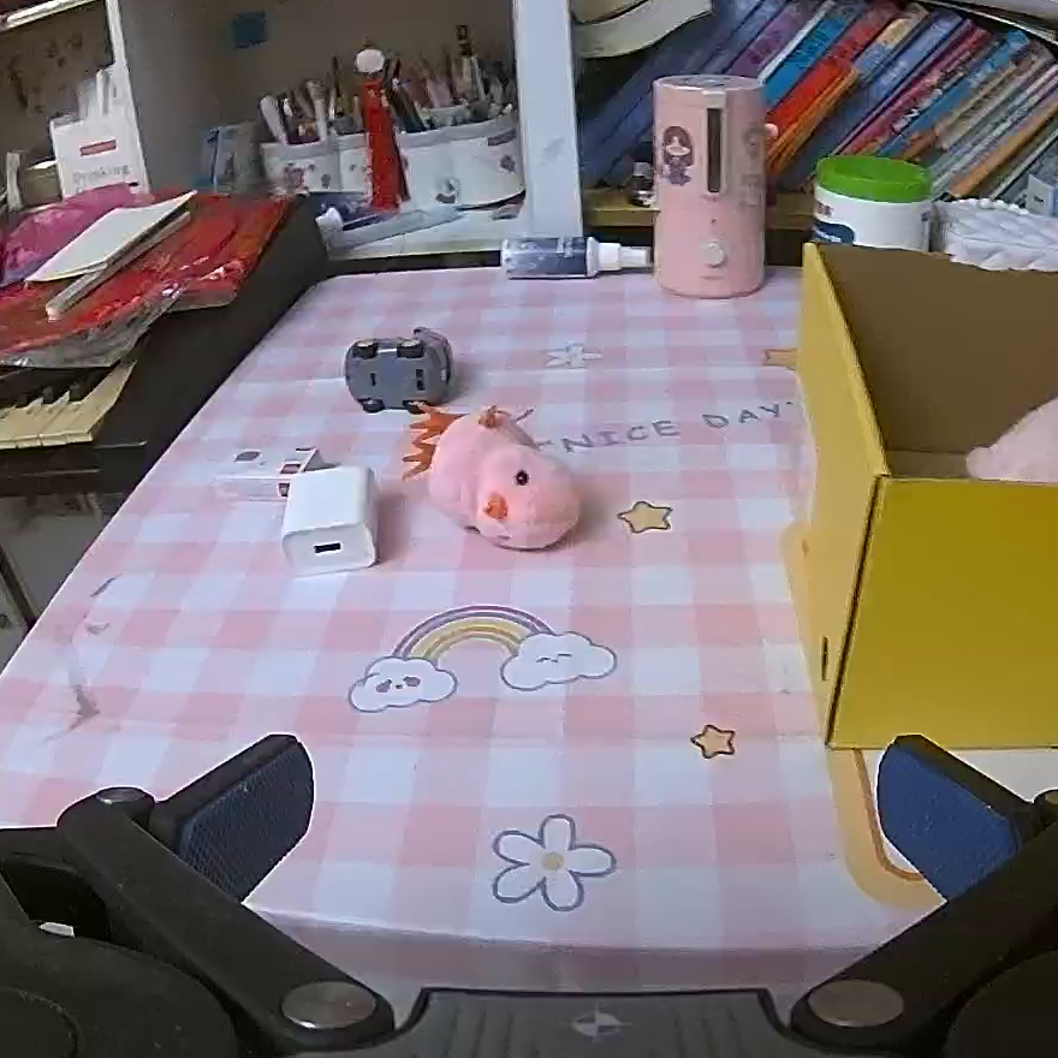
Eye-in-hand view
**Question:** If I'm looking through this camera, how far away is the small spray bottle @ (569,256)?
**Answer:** 688 millimetres

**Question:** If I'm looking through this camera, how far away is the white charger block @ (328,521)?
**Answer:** 397 millimetres

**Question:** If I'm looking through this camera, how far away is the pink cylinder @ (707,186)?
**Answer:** 605 millimetres

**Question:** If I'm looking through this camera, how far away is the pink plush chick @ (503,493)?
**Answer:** 395 millimetres

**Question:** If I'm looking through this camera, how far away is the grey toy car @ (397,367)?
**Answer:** 517 millimetres

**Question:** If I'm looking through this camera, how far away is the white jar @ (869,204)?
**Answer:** 597 millimetres

